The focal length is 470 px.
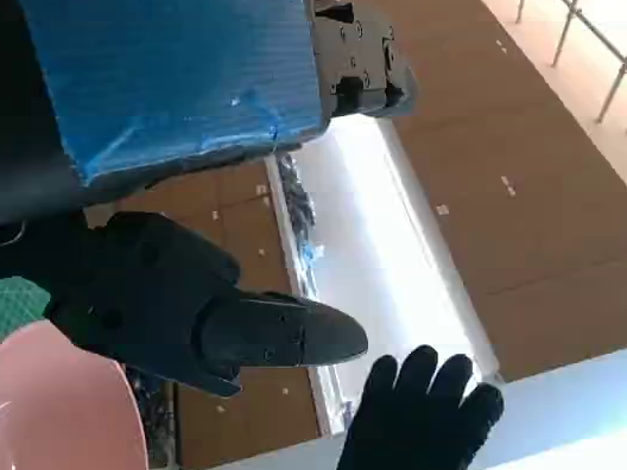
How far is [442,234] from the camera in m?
2.001

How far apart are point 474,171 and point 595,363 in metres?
1.309

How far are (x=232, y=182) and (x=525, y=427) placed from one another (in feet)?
6.253

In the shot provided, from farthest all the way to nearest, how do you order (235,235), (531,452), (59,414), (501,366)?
(235,235) > (501,366) > (531,452) > (59,414)

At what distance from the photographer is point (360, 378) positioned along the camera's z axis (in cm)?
196.2

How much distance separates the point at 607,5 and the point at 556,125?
1085 millimetres

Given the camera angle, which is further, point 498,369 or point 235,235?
point 235,235

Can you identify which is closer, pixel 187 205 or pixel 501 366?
pixel 501 366

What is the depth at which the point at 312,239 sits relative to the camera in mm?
2394

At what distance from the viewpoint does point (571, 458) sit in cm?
89.5

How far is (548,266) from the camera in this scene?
71.24 inches

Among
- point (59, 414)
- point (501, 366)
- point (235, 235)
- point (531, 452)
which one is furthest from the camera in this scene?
point (235, 235)

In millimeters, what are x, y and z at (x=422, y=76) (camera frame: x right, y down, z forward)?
(605, -880, 2552)

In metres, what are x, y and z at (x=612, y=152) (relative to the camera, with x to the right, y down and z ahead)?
(1.624, -0.449, 2.441)

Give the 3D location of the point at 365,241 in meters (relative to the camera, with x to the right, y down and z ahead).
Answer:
(0.259, 0.032, 2.314)

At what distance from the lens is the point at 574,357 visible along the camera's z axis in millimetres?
1605

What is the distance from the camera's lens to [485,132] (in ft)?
7.373

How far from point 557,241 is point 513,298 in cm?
32.1

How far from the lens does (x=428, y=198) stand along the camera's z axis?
2119 mm

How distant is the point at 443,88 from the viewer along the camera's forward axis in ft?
8.091

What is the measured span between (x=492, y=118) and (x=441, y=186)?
496 mm

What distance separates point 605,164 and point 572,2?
4.507 feet

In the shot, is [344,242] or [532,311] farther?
[344,242]
